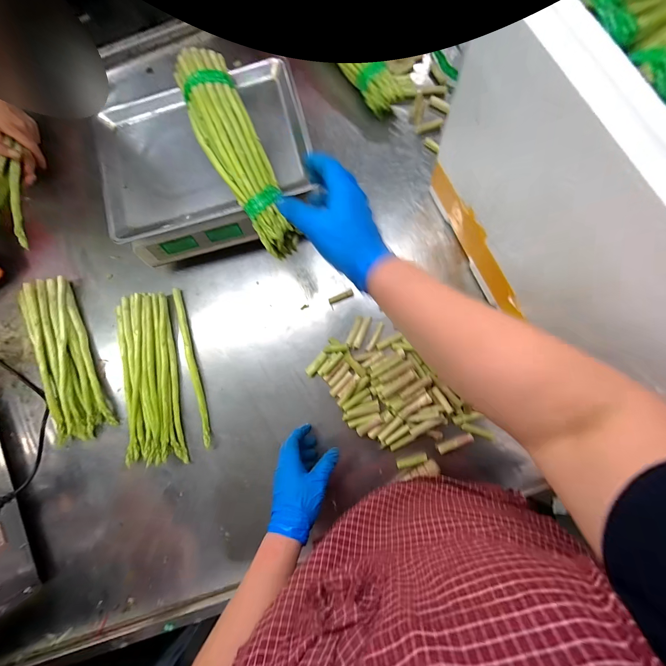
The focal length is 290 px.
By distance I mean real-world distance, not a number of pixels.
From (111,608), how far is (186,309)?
1.763ft

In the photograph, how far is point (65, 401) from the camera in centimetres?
51.1

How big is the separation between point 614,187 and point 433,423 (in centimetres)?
36.8

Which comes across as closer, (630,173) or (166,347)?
(630,173)

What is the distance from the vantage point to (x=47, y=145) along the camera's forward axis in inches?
22.63

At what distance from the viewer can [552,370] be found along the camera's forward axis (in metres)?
0.211

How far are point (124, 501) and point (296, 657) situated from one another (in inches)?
19.81

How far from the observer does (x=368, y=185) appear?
0.559 meters

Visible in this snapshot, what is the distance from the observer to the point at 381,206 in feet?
1.795

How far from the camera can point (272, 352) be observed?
53.0cm

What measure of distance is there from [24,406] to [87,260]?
0.309 m

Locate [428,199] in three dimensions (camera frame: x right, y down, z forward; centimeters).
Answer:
(18.1, -25.4, 54.4)

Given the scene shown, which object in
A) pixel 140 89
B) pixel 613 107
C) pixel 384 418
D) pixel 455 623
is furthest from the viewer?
pixel 140 89

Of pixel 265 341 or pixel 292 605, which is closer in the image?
pixel 292 605

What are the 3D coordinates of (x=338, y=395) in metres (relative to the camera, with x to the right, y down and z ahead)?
(0.010, 0.108, 0.498)

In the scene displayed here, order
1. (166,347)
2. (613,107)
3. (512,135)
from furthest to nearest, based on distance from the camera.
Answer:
(166,347) → (512,135) → (613,107)

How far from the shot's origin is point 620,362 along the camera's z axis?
0.968 ft

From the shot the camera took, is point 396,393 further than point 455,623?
Yes

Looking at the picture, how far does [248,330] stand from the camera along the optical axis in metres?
0.534

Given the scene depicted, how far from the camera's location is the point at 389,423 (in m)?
0.476

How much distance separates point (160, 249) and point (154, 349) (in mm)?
180

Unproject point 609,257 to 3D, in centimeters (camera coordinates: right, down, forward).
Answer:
(25.1, -6.9, 26.0)

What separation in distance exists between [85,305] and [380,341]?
57.7 centimetres
